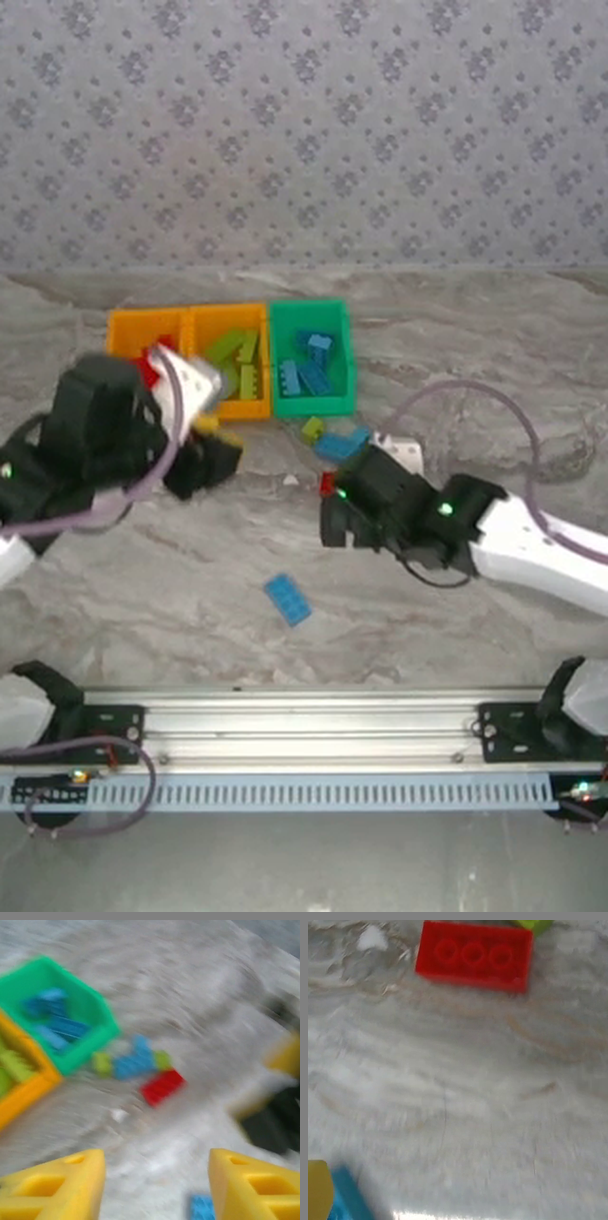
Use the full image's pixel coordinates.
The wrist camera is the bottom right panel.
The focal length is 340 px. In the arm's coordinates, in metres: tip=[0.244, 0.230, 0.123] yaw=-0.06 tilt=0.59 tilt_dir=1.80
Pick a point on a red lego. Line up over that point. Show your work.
Red lego: at (473, 954)
Going straight down, the gripper lands at: (531, 1126)
Offset right in the image ≈ -0.028 m
Offset up in the image ≈ 0.099 m
Image right, in the arm's axes = (cos(yaw), sin(yaw)) = (cos(-0.06), sin(-0.06)) = (0.998, -0.060)
Image up, in the arm's axes = (-sin(yaw), cos(yaw)) = (0.060, 0.998)
Move = offset right · image right + offset up · image up = -0.028 · (0.998, -0.060) + 0.099 · (0.060, 0.998) = (-0.022, 0.100) m
Target = tip + move = (0.244, 0.230) + (-0.022, 0.100) = (0.222, 0.330) m
Distance to move = √((-0.022)² + 0.100²) = 0.102 m
Lined up before moving (within 0.02 m)? 0.102 ≥ 0.02, so no
